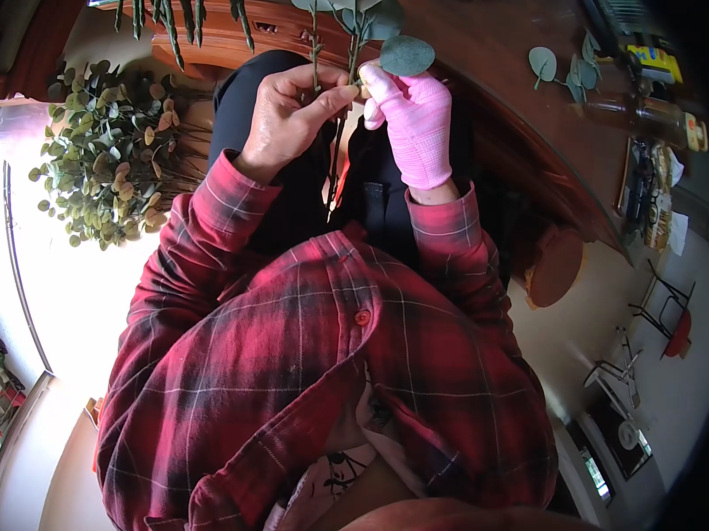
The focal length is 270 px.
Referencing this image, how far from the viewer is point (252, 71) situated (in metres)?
0.218

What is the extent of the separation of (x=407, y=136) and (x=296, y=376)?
0.200 meters

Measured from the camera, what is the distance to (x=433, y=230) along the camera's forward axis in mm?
273

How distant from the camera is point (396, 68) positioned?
0.602 ft

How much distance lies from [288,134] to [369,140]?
12.7 centimetres

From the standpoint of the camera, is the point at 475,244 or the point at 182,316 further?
the point at 475,244

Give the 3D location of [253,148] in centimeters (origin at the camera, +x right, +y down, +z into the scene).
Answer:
(-8.6, -10.5, 21.2)

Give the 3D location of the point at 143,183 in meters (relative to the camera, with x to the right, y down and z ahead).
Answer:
(-0.553, -0.223, 0.541)

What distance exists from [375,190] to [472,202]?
0.114m

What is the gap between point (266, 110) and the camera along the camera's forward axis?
19.4cm

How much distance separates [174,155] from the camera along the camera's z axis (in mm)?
573

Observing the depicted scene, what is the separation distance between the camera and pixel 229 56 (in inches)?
12.76

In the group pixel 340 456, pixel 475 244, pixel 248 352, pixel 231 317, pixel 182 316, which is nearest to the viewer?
pixel 340 456

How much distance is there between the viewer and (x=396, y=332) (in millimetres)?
192

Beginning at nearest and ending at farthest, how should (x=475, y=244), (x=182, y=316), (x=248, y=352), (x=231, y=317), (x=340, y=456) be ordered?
(x=340, y=456) → (x=248, y=352) → (x=231, y=317) → (x=182, y=316) → (x=475, y=244)

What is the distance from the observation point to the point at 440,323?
0.643 ft

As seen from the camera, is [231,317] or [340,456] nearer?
[340,456]

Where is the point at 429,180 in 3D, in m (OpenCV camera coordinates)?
(0.071, -0.078, 0.237)

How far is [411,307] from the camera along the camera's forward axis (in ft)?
0.666

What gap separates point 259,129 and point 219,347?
0.179 m

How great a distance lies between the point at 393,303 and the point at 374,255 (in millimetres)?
80

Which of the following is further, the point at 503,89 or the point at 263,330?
the point at 503,89

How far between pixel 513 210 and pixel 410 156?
58.9cm
